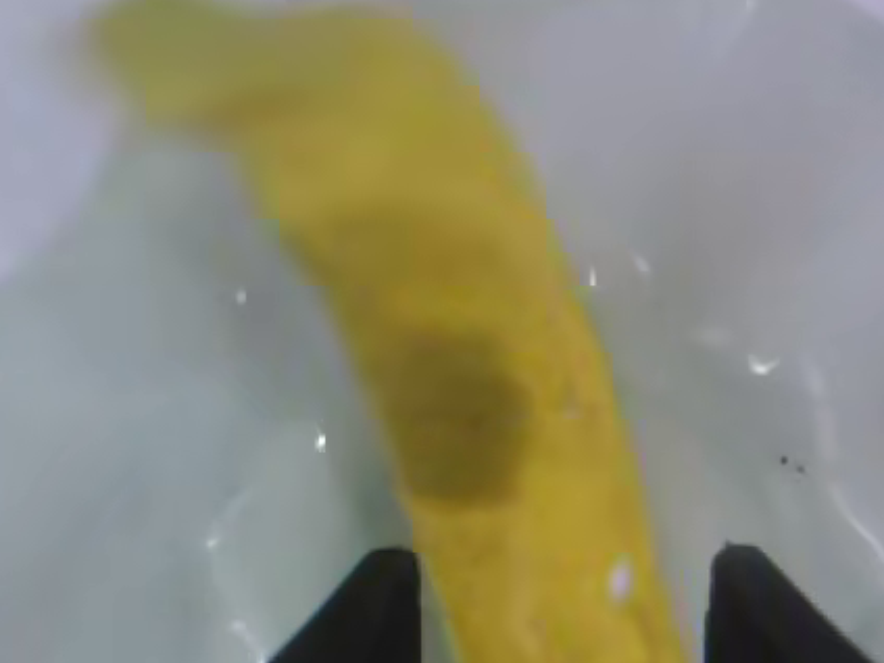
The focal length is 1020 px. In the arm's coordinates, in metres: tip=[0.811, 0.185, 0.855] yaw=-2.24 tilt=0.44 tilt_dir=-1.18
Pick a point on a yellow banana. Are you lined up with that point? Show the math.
Yellow banana: at (505, 470)
Going straight down, the gripper lands at: (507, 559)
Offset right in the picture ≈ -0.001 m
Offset up in the picture ≈ 0.014 m
Picture right, in the arm's axes = (cos(yaw), sin(yaw)) = (cos(-2.24), sin(-2.24)) = (-0.620, -0.784)
Picture up, in the arm's axes = (-sin(yaw), cos(yaw)) = (0.784, -0.620)
Move = offset right × picture right + offset up × picture up = -0.001 × (-0.620, -0.784) + 0.014 × (0.784, -0.620) = (0.012, -0.008) m
Goal = tip + move = (0.811, 0.185) + (0.012, -0.008) = (0.823, 0.177) m
Length of the move = √(0.012² + (-0.008)²) = 0.014 m
Lined up (within 0.02 m)? 0.014 < 0.02, so yes
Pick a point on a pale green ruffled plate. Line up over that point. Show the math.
Pale green ruffled plate: at (880, 303)
Going straight down, the gripper lands at: (507, 559)
Offset right in the picture ≈ 0.081 m
Offset up in the picture ≈ 0.044 m
Picture right, in the arm's axes = (cos(yaw), sin(yaw)) = (cos(-2.24), sin(-2.24)) = (-0.620, -0.784)
Picture up, in the arm's axes = (-sin(yaw), cos(yaw)) = (0.784, -0.620)
Move = offset right × picture right + offset up × picture up = 0.081 × (-0.620, -0.784) + 0.044 × (0.784, -0.620) = (-0.016, -0.091) m
Goal = tip + move = (0.811, 0.185) + (-0.016, -0.091) = (0.795, 0.094) m
Length of the move = √((-0.016)² + (-0.091)²) = 0.092 m
Lined up before moving (within 0.02 m)? 0.092 ≥ 0.02, so no
